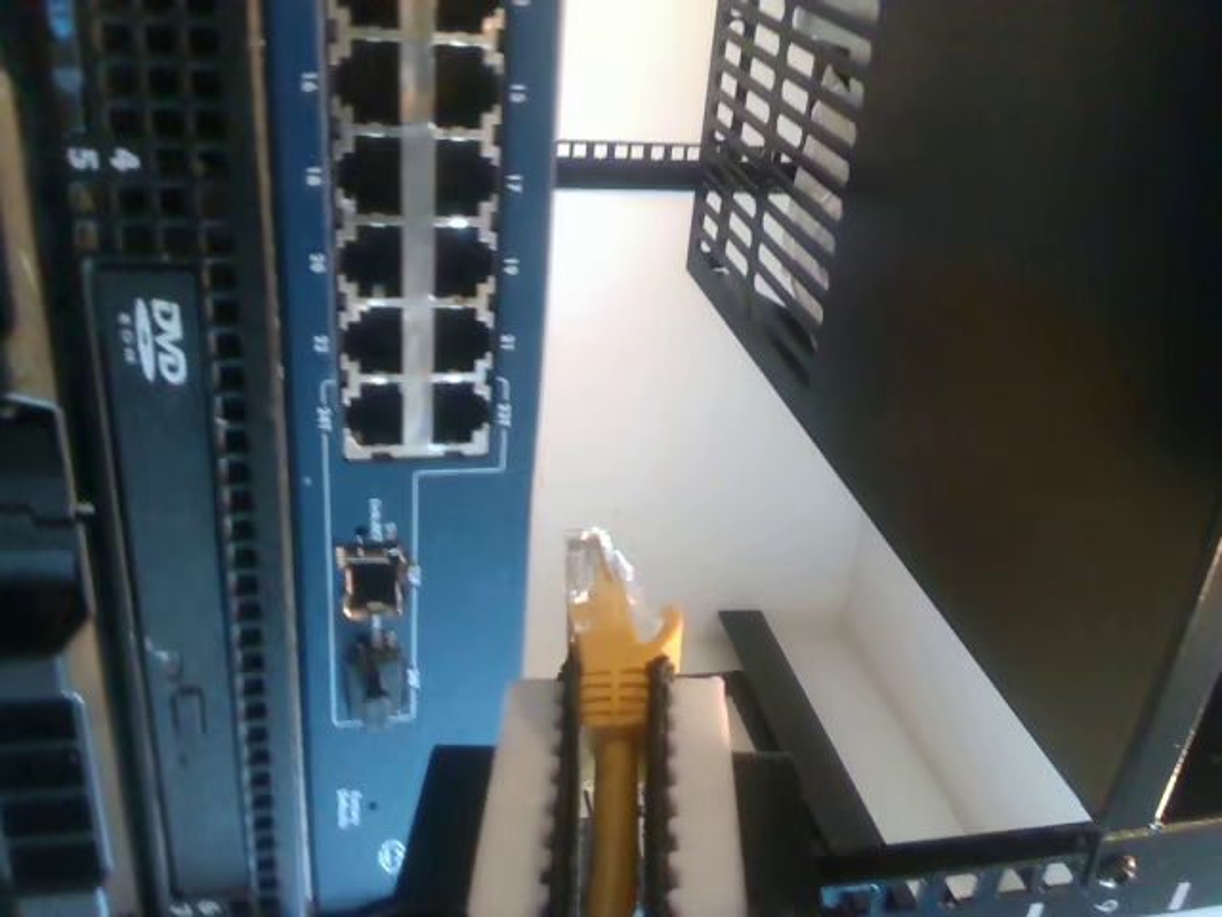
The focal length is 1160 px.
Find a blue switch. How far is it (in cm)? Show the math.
Position in the image: (459, 574)
Endpoints: (294, 452), (533, 452)
Span in the image = 533 - 294 = 239 px
Physical span: about 4.3 cm
Depth = focal length * physical span / span in the image = 1160 * 4.3 / 239 = 20.9 cm
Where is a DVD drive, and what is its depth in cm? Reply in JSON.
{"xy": [165, 327], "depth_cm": 17.9}
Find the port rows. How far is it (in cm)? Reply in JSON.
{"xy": [411, 287], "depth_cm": 19.8}
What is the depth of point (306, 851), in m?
0.249
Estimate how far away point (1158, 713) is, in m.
0.286
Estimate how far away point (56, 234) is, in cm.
16.9
